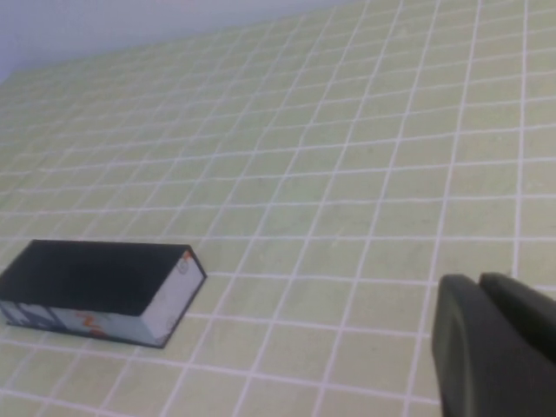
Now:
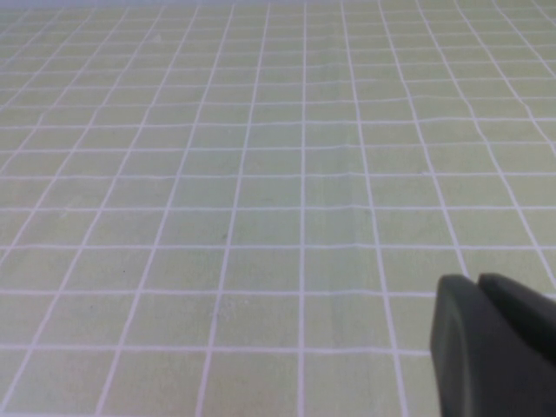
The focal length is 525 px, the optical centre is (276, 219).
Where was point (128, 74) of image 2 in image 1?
[377, 80]
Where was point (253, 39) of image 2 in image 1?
[512, 18]
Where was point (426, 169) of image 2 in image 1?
out of view
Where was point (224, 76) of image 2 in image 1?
[483, 69]
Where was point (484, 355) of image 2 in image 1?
on the gripper
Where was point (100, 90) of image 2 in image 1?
[351, 102]
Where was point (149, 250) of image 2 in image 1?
[424, 287]
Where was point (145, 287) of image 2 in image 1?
[426, 330]
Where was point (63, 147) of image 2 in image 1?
[325, 168]
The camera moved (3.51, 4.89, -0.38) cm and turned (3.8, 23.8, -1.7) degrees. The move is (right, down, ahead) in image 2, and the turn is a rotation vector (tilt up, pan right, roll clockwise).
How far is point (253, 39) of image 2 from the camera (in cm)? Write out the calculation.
Match in image 1: (512, 18)
Lens distortion: small
Corrected for the turn = (512, 18) rotated by (-3.8, -23.8, 1.7) degrees = (282, 76)
Parallax in y = 76 - 39 = 37 px
Pixels from centre = 76 - 219 = -143 px
Depth = (focal length * move down - pixels from centre * move ahead) / parallax = (525 * 4.89 - (-143) * (-0.38)) / 37 = (2567.25 - 54.34) / 37 = 2512.91 / 37 = 67.9 cm
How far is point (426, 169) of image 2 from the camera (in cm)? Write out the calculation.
Match in image 1: out of view, so can't triangulate
Estimated depth: about 42.7 cm
